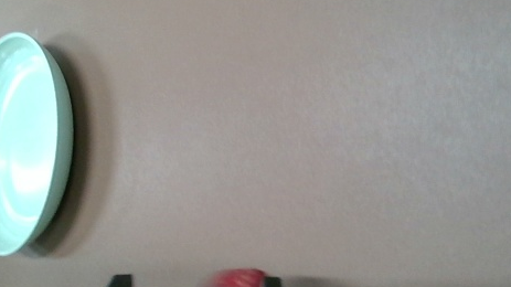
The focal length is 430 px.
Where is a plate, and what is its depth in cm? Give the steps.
Location: (17, 137)
Edges: (11, 252), (23, 34)
Apparent size = √((23 − 11)² + (252 − 34)²) = 218 px
Physical size ≈ 20.0 cm
Distance from the camera = focal length × physical size ÷ apparent size = 430 × 20.0 ÷ 218 = 39.4 cm
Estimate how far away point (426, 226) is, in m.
0.18
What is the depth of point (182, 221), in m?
0.27
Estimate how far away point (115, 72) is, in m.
0.33
